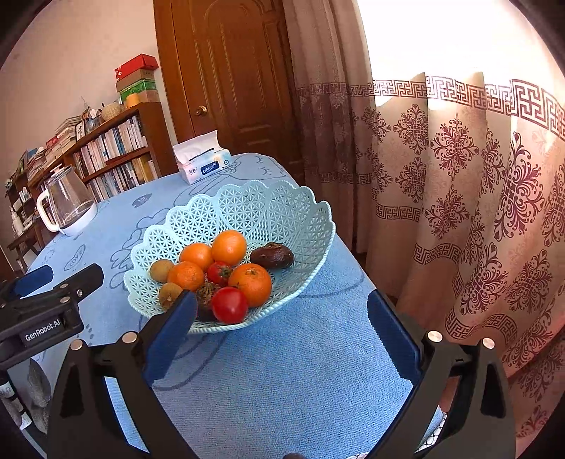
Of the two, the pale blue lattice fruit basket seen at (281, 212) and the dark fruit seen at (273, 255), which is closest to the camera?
The dark fruit
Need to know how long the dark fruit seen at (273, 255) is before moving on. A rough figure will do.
Approximately 41 mm
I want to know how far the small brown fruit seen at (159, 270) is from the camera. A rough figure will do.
Approximately 193 mm
